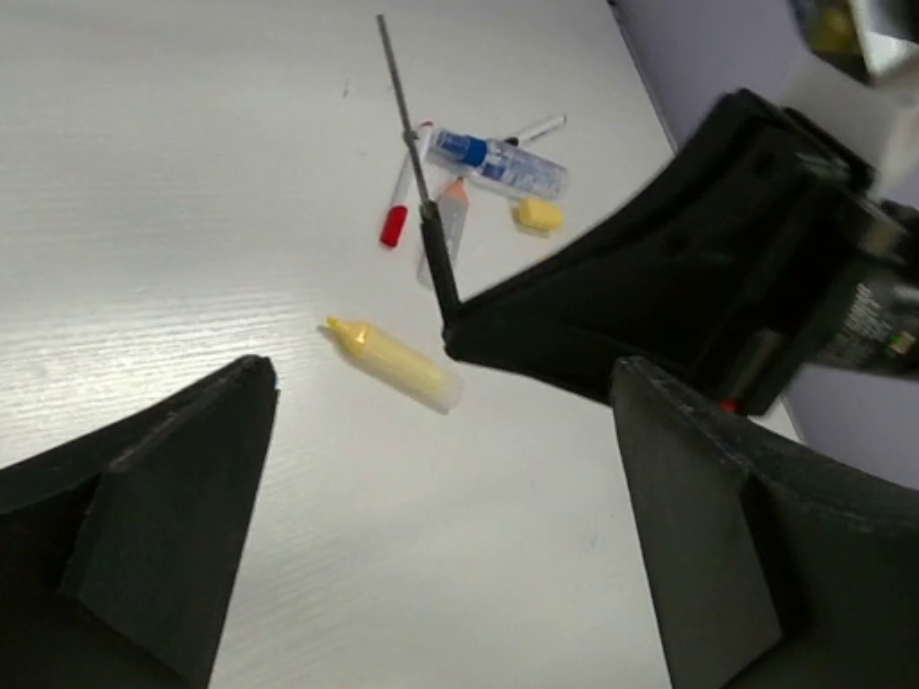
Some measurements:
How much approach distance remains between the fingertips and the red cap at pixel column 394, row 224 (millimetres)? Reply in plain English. Roughly 256 mm ahead of the tips.
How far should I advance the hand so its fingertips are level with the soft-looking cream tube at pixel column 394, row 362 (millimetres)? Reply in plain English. Something like 158 mm.
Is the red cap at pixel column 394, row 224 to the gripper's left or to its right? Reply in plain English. It's left for the red cap at pixel column 394, row 224.
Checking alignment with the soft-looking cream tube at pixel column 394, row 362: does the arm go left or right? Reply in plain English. Left, no doubt.
